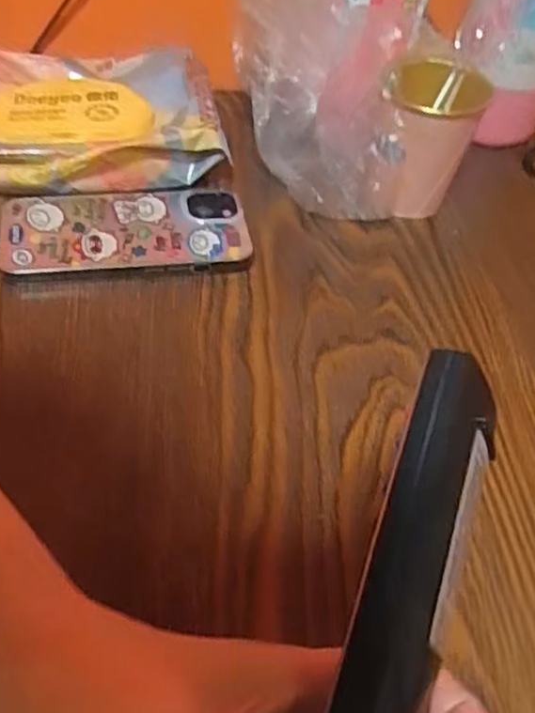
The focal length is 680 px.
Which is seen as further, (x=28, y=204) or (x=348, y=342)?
(x=28, y=204)

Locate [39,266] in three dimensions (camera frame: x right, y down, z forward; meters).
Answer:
(-0.132, -0.051, 0.384)

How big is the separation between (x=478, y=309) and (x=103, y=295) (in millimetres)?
215

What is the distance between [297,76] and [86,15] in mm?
360

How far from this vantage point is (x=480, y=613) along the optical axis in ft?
0.87

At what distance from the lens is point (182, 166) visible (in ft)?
1.48

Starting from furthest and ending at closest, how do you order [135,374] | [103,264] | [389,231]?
[389,231] > [103,264] > [135,374]

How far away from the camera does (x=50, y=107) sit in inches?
18.11

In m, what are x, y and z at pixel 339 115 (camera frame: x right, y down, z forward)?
(0.045, -0.158, 0.472)

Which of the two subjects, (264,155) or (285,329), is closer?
(285,329)

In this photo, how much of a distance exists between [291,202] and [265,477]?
0.22 m

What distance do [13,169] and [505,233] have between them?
31.2cm

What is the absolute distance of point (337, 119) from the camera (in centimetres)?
47.3

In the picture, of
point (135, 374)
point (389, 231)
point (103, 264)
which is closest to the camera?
point (135, 374)

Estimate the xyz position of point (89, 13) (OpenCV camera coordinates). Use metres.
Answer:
(-0.180, -0.338, 0.695)

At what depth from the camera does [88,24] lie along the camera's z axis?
0.71 metres

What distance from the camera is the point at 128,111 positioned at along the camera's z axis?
1.509 ft

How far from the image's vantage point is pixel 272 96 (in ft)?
1.51

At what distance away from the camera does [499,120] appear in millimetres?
501

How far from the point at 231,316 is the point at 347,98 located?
182 millimetres

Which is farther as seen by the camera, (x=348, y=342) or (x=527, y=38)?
(x=527, y=38)

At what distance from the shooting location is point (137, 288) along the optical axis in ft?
1.29

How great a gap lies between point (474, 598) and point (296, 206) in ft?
0.92
